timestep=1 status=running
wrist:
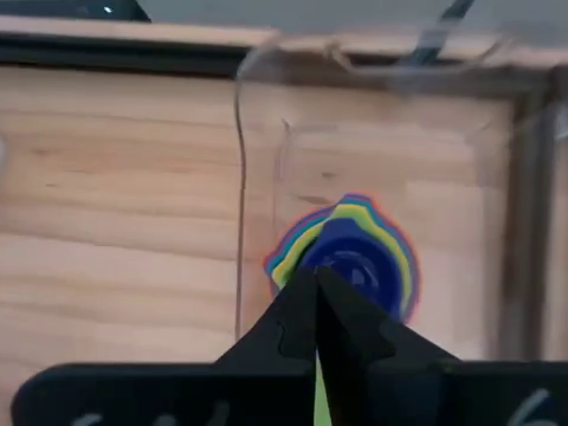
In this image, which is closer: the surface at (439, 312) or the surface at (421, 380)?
surface at (421, 380)

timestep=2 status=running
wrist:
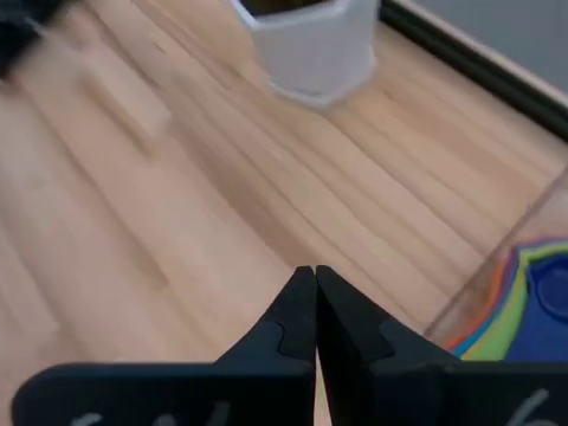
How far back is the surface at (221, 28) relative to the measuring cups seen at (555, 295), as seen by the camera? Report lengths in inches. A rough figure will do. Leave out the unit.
9

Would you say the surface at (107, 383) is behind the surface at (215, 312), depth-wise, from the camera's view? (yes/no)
no

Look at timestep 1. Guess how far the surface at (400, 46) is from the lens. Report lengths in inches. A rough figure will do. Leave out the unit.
10

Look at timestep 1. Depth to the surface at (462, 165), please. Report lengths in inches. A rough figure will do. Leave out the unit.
11

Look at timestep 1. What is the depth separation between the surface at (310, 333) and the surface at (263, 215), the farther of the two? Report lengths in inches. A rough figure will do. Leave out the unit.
8

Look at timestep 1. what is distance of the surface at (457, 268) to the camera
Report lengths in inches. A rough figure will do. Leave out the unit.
11

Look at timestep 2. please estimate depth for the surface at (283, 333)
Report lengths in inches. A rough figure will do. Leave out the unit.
3

